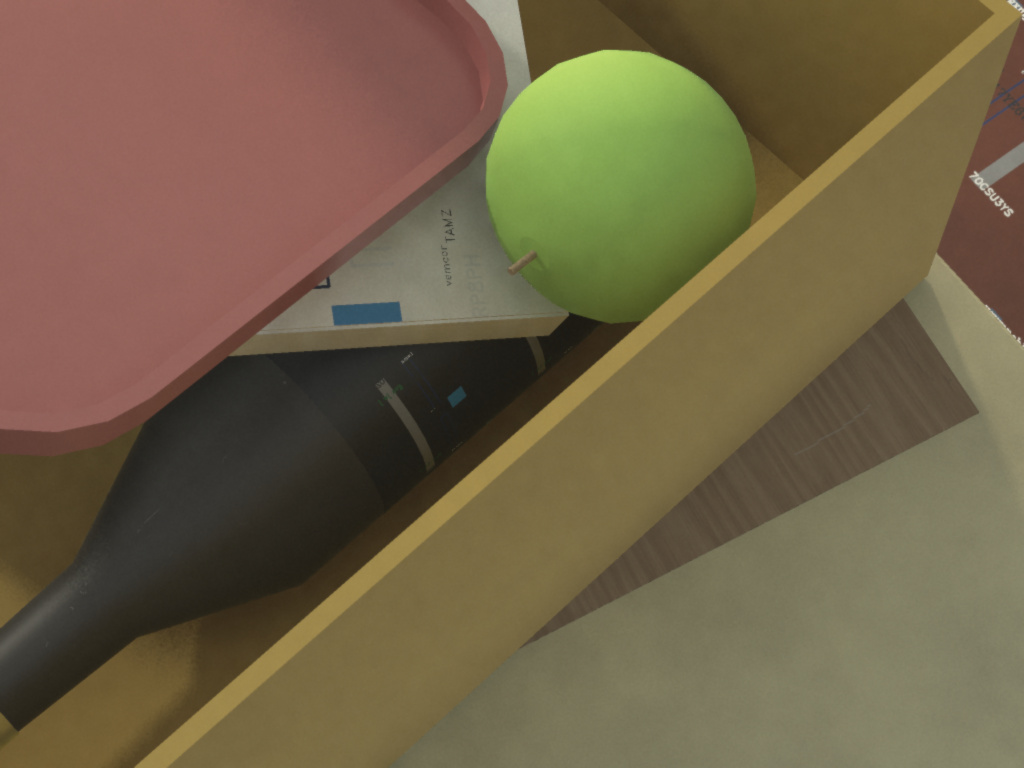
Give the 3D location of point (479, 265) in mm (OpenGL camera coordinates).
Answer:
(-10, 37, -662)

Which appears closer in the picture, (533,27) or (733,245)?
(733,245)

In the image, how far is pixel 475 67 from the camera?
0.67m

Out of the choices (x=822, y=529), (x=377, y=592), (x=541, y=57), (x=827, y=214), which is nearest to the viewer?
(x=377, y=592)

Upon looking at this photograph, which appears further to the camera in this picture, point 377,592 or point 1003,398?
point 1003,398

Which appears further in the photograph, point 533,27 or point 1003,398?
point 533,27

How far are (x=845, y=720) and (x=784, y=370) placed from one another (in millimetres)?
118

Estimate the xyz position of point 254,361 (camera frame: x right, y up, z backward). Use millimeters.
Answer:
(-82, 7, -674)

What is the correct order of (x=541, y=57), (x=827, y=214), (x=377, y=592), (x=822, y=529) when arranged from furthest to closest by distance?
(x=541, y=57) → (x=822, y=529) → (x=827, y=214) → (x=377, y=592)

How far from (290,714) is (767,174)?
1.011 feet

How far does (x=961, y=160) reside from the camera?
0.68 meters

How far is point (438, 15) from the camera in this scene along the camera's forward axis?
0.68 m

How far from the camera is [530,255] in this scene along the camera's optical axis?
0.62m

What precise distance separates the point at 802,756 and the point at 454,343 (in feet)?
0.59

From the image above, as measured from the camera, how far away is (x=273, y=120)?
2.080ft

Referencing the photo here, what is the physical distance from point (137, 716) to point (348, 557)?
0.290ft

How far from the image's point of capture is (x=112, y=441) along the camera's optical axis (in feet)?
2.43

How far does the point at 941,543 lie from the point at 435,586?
21.9 centimetres

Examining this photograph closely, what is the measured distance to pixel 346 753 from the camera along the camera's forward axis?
2.113ft

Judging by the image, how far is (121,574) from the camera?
0.66 meters

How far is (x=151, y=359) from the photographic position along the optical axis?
573mm

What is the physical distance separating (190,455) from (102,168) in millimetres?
102

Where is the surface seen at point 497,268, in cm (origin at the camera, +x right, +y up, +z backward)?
(-0.5, 3.6, -66.4)
